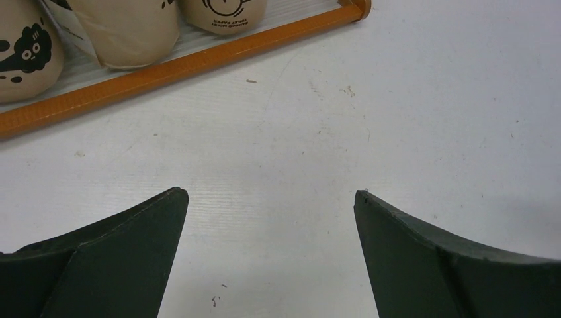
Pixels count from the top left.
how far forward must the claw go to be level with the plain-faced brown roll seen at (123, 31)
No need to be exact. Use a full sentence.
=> Measured along the approach axis, the fingertips are short of the plain-faced brown roll seen at (123, 31) by 6 inches.
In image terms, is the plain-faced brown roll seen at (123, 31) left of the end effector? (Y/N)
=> Y
